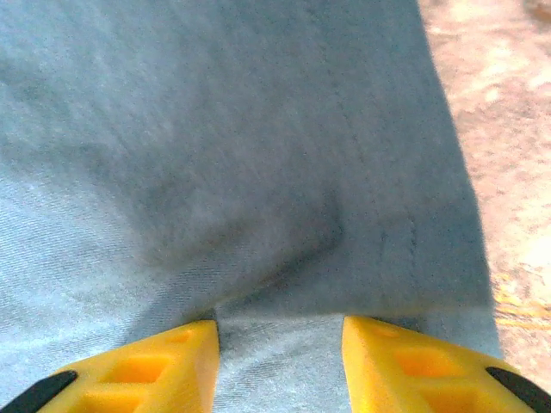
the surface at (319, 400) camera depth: 10 cm
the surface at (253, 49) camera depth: 7 cm
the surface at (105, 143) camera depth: 7 cm
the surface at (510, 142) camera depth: 7 cm
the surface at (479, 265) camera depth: 8 cm
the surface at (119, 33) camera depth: 7 cm
